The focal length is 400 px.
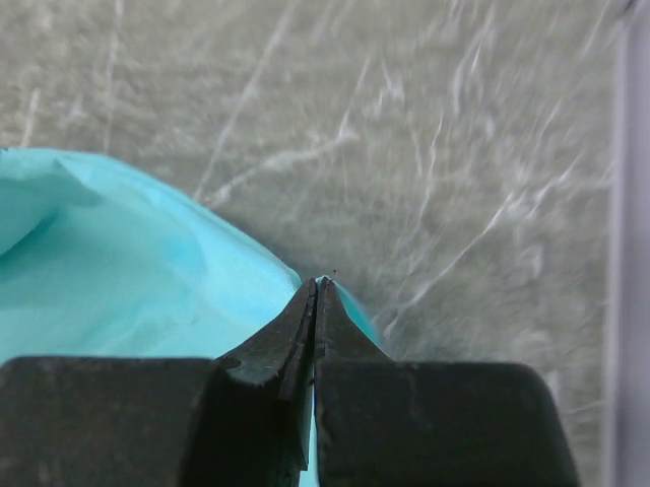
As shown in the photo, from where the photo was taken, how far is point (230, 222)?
16.01 inches

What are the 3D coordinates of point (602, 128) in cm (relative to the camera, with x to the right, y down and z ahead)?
(25.4, -10.7, 37.2)

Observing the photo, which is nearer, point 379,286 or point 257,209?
point 379,286

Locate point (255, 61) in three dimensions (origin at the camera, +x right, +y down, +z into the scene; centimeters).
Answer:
(-8.7, -20.2, 44.5)

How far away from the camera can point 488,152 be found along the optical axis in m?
0.38

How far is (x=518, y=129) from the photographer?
384 millimetres

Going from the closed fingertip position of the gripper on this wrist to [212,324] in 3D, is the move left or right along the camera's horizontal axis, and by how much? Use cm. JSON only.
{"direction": "left", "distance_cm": 10.9}

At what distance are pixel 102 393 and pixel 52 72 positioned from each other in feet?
1.98

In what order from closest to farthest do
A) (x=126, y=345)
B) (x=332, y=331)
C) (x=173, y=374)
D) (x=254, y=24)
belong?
(x=173, y=374) < (x=332, y=331) < (x=126, y=345) < (x=254, y=24)

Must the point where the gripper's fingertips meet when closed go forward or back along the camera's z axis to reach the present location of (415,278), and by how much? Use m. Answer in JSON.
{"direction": "forward", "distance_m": 0.218}

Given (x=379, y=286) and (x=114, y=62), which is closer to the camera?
(x=379, y=286)

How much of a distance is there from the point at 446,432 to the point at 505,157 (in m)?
0.39

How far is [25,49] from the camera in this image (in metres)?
0.50

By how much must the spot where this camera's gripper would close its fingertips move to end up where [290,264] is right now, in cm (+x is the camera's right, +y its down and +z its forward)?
(-3.5, 0.4, 23.8)

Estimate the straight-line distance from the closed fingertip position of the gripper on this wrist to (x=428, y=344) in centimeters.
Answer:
23.5

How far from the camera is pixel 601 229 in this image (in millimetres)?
353

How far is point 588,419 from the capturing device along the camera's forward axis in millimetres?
323

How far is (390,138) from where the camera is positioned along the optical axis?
1.316 feet

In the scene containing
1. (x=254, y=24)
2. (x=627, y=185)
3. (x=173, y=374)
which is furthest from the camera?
(x=254, y=24)

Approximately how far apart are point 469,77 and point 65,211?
43.3cm

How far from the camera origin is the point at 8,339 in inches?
15.89

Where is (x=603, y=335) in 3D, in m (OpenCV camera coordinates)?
(0.230, 0.080, 0.335)

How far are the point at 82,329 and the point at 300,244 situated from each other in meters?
0.24

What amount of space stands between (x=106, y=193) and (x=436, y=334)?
1.115 ft

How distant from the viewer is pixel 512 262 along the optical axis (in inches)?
14.11

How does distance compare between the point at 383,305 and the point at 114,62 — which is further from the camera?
the point at 114,62

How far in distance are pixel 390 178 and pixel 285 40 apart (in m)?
0.20
